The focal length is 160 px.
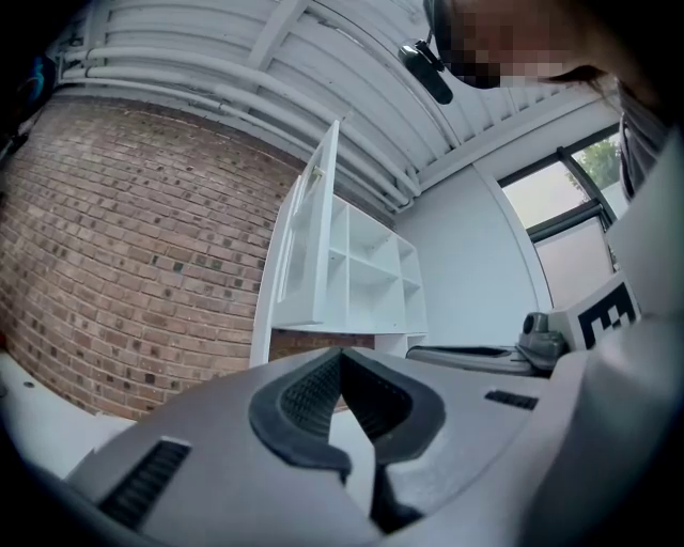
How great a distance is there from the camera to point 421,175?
5.109ft

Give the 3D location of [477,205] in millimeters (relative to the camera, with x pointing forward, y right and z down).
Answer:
(1143, 1226, -602)

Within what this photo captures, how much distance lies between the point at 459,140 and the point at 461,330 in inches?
71.69

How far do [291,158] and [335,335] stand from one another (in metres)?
1.357

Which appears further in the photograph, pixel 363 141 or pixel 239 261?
pixel 363 141

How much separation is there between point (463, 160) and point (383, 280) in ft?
5.016

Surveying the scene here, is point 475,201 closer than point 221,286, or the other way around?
point 221,286

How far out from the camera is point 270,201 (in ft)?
2.934

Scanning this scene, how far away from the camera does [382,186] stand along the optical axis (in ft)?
4.512

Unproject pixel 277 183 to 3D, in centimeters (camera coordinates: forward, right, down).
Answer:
(96.0, -42.6, -59.6)

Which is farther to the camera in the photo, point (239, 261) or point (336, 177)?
point (336, 177)

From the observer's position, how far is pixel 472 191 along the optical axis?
118.8 centimetres

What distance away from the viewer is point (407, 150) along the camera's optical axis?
1369 millimetres

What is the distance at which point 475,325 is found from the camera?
38.71 inches

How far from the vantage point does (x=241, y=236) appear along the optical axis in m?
0.728

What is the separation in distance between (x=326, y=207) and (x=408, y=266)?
1.082 meters

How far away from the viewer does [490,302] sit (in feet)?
3.077

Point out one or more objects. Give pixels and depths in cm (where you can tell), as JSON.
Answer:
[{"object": "door", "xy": [310, 235]}, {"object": "shelves", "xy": [369, 267], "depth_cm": 82.6}]
